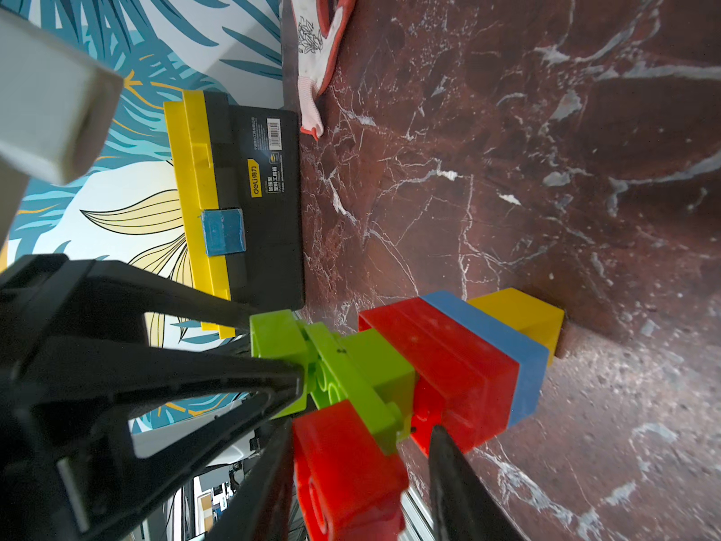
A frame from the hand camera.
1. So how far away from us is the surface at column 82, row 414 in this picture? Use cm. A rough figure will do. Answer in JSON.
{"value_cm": 8}
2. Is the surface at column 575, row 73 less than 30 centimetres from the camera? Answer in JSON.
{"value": true}
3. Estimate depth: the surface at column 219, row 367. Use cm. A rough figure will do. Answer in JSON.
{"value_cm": 10}
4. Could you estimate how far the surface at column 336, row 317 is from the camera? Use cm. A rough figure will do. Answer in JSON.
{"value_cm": 45}
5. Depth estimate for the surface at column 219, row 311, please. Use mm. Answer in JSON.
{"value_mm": 141}
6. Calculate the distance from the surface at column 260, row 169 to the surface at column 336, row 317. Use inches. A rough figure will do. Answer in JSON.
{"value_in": 9}
